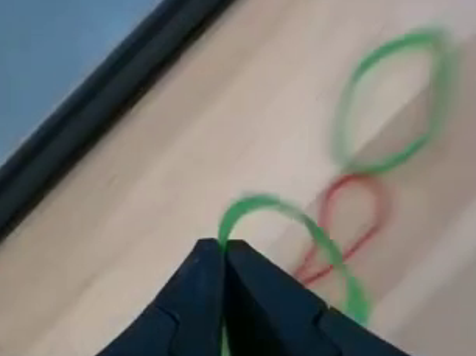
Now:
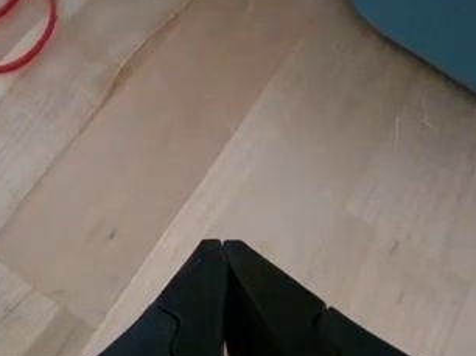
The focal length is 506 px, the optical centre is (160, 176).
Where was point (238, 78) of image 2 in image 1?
out of view
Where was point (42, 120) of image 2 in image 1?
out of view
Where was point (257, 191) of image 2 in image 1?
out of view
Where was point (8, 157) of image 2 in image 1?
out of view
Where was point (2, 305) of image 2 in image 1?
out of view
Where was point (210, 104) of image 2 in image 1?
out of view
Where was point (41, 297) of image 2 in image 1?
out of view
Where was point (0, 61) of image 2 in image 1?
out of view
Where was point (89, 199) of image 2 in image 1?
out of view
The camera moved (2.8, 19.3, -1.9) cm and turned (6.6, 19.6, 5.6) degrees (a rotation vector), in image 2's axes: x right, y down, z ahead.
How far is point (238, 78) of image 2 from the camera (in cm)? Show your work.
Match in image 1: out of view, so can't triangulate
Estimated depth ≈ 19.7 cm
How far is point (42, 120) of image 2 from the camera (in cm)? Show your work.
Match in image 1: out of view, so can't triangulate
Estimated depth ≈ 19.0 cm
